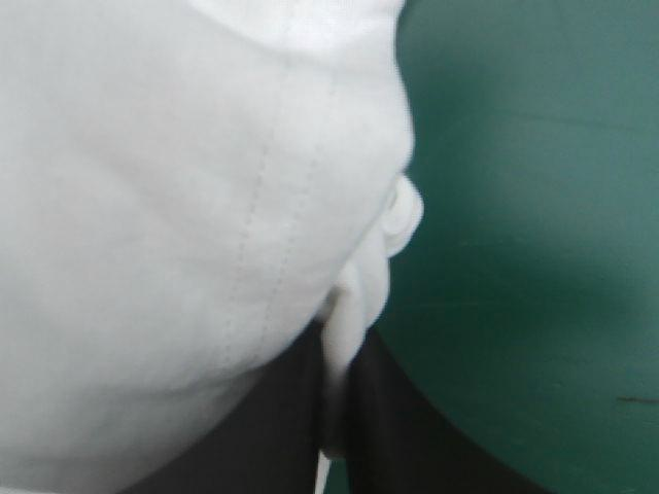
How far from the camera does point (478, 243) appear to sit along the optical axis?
0.350 feet

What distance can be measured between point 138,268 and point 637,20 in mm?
102

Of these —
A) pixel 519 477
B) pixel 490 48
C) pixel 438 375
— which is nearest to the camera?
pixel 519 477

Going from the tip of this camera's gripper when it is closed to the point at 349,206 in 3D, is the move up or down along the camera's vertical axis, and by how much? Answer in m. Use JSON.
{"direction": "up", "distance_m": 0.035}

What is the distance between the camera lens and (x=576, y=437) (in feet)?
0.379

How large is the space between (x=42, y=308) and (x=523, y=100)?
9.9 cm

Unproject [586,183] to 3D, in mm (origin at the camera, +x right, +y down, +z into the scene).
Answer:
(50, -8, 99)

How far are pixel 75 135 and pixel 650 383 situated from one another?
0.414ft

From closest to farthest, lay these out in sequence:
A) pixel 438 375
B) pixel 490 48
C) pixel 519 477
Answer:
1. pixel 519 477
2. pixel 490 48
3. pixel 438 375

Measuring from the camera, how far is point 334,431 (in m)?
0.104

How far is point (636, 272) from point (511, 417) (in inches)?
1.67

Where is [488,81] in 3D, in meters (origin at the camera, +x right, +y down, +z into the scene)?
(0.031, -0.027, 0.097)

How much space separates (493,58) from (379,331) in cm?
6.2

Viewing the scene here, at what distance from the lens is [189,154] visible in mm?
96

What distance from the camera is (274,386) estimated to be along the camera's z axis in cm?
8.7

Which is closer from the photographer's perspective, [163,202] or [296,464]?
[296,464]

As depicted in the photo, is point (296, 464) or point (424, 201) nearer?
point (296, 464)

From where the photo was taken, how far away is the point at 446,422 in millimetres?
78

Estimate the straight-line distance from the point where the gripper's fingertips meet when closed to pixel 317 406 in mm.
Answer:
27

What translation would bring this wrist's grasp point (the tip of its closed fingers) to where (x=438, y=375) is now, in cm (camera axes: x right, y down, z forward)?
(2.4, 0.3, -0.5)

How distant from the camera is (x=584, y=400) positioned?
112 millimetres

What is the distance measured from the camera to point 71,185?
0.096 m

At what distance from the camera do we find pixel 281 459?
0.068m

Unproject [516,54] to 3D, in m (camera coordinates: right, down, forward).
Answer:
(0.035, -0.031, 0.095)

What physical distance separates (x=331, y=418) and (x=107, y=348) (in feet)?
0.152

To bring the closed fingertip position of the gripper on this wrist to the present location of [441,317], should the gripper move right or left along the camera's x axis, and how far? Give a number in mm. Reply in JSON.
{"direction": "right", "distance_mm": 24}

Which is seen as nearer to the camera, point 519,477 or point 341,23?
point 519,477
